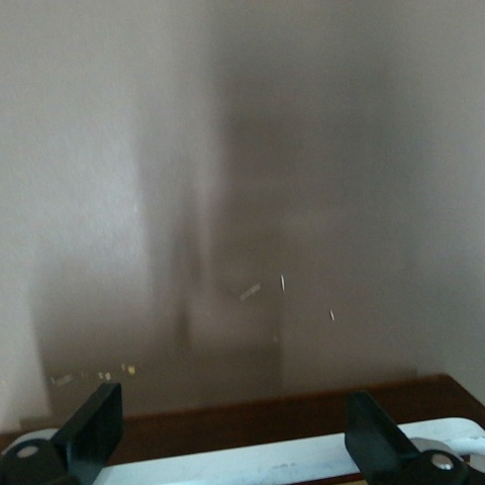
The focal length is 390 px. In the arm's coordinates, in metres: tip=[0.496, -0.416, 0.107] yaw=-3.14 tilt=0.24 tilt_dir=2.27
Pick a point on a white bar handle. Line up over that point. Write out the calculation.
White bar handle: pixel (270, 461)
Going straight down, the gripper lands at: (222, 294)
Error right in the image ≈ 0.008 m
Error up in the image ≈ -0.008 m
Image right, in the arm's axes = (cos(yaw), sin(yaw)) = (cos(-3.14), sin(-3.14)) = (-1.000, -0.002)
Image up, in the arm's axes = (-sin(yaw), cos(yaw)) = (0.002, -1.000)
Move = error right * image right + error up * image up = 0.008 * (-1.000, -0.002) + (-0.008) * (0.002, -1.000) = (-0.008, 0.008) m
Goal = tip + move = (0.496, -0.416) + (-0.008, 0.008) = (0.488, -0.408) m
Length of the move = sqrt((-0.008)^2 + 0.008^2) = 0.011 m
Already lined up (within 0.02 m)? 0.011 < 0.02, so yes
